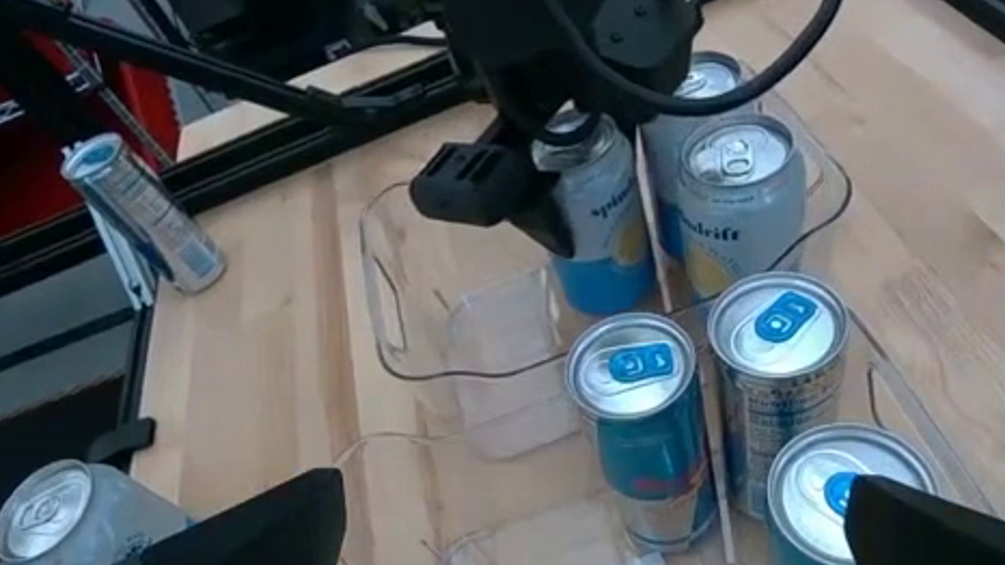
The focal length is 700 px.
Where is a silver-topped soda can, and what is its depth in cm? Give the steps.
Position in the image: (777, 318)
Edges: (721, 401), (839, 386)
Size in pixels = sqrt((839 - 721)^2 + (401 - 386)^2) = 119 px
True size ≈ 4.5 cm
Distance from the camera = focal length * true size / size in pixels = 700 * 4.5 / 119 = 26.5 cm
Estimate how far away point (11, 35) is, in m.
0.56
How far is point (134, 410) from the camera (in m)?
0.56
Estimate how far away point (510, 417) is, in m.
0.45
